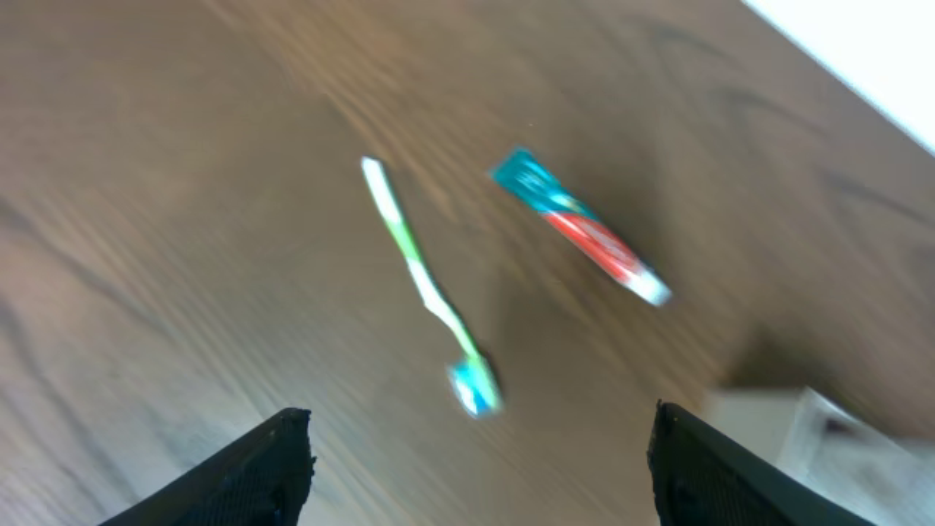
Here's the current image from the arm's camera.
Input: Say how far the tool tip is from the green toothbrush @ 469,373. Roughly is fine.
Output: 0.22m.
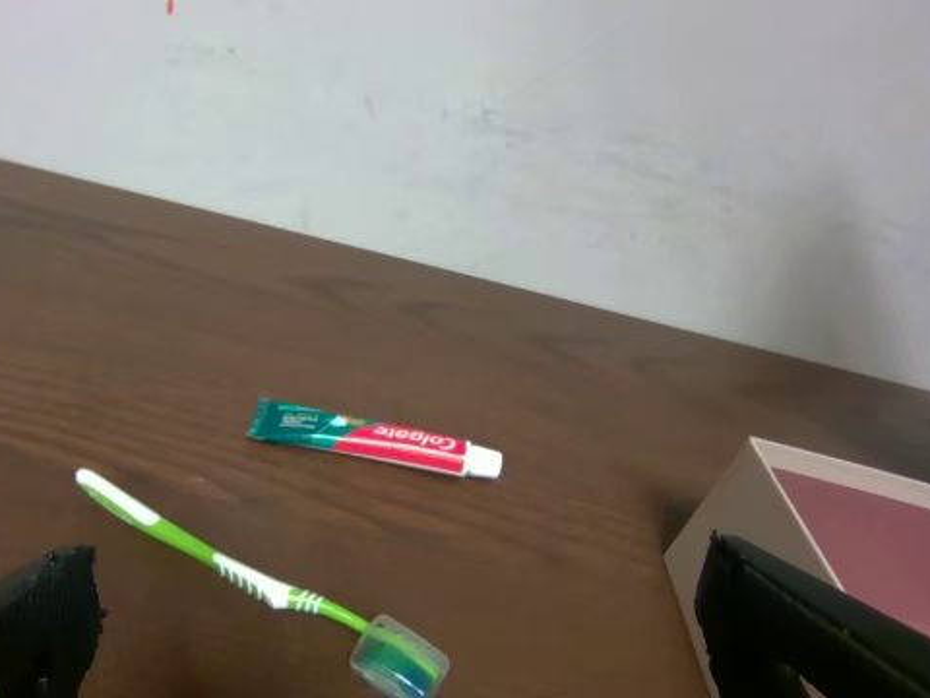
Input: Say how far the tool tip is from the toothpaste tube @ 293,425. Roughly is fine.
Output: 0.27m.
